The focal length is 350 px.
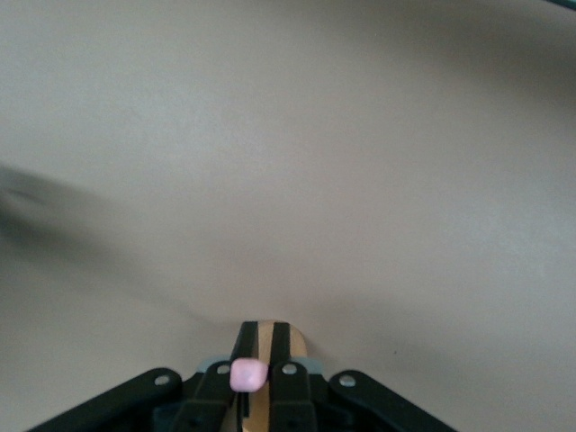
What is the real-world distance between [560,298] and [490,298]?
0.280ft

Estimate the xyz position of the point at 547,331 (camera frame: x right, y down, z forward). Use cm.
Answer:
(31.6, 14.0, 42.3)

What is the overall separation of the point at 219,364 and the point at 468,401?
430 millimetres

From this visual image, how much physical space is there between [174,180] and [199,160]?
1.56 inches

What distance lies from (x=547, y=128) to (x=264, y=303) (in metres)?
0.404

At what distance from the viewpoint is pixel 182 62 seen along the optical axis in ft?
1.387

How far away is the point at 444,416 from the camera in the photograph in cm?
43.0

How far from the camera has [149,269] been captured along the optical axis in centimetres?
43.2

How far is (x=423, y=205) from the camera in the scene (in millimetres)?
422

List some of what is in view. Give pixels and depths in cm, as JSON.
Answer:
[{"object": "pink chopstick", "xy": [247, 373], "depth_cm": 11.2}]

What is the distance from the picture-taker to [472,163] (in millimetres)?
419

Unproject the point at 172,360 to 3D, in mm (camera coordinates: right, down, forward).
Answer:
(-148, 180, 435)

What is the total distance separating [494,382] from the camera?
427 mm

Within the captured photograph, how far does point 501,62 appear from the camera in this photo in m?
0.414

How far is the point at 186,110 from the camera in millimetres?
425
